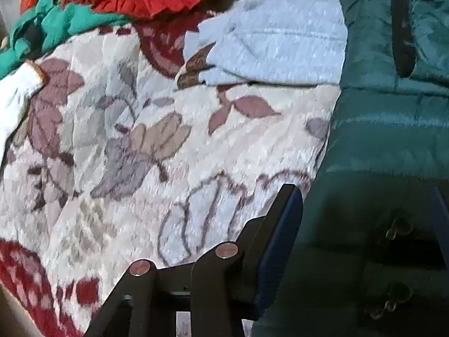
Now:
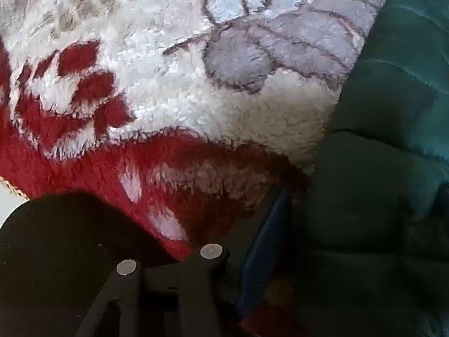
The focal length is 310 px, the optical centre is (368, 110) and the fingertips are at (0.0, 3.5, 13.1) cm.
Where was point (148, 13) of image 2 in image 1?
[124, 256]
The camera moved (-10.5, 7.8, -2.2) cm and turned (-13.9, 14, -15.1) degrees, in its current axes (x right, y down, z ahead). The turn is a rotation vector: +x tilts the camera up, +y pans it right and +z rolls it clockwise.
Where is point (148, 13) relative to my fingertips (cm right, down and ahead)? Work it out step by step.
Same point in image 1: (124, 256)
Lens distortion: too large to triangulate
Depth by eye ≈ 14.6 cm
Right of the camera ≈ -13.3 cm
Down from the camera ≈ -5.9 cm
From the fingertips = (right, down, depth) − fingertips = (-13.3, -5.9, 14.6) − (0.0, 3.5, 13.1) = (-13.3, -9.4, 1.5) cm
Would the fingertips close on that exact spot? no
